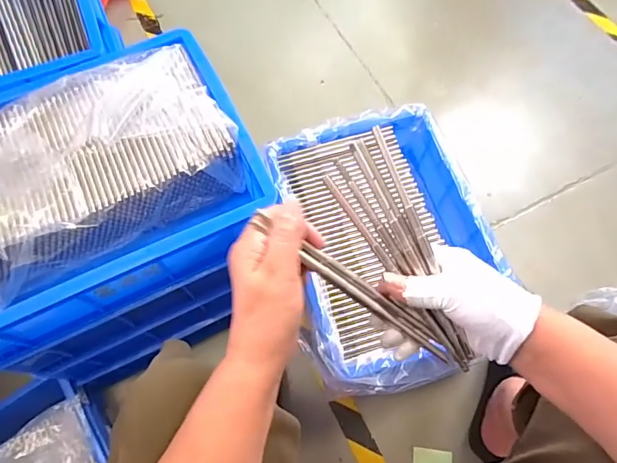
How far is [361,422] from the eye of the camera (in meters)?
0.793

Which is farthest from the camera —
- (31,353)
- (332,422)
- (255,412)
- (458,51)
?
(458,51)

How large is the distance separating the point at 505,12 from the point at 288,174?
2.530ft

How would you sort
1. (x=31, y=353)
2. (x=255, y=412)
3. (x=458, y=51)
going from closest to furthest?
(x=255, y=412), (x=31, y=353), (x=458, y=51)

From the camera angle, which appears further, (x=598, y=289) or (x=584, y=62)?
(x=584, y=62)

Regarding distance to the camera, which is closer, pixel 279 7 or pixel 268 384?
pixel 268 384

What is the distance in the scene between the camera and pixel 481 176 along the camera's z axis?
102.9 cm

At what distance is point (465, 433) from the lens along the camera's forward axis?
30.84 inches

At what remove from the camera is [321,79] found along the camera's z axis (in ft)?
3.600

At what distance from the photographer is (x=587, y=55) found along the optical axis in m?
1.087

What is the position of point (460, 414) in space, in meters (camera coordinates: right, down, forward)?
(0.269, 0.324, 0.793)

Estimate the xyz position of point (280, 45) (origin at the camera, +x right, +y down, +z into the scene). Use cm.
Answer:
(-7.2, -47.7, 114.5)

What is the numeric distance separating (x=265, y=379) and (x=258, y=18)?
1.100 metres

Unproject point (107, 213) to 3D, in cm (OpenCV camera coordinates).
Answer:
(-24.3, -2.1, 53.5)

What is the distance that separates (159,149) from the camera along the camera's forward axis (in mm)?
550

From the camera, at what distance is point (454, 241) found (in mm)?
793

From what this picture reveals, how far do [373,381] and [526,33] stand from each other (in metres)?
0.962

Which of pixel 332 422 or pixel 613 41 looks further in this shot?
pixel 613 41

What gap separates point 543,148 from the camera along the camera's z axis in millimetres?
1059

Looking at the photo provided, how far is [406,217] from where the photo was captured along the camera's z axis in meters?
0.378

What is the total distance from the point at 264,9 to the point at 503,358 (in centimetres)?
111.7

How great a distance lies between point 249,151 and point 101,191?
184 millimetres

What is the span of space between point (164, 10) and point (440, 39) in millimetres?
718
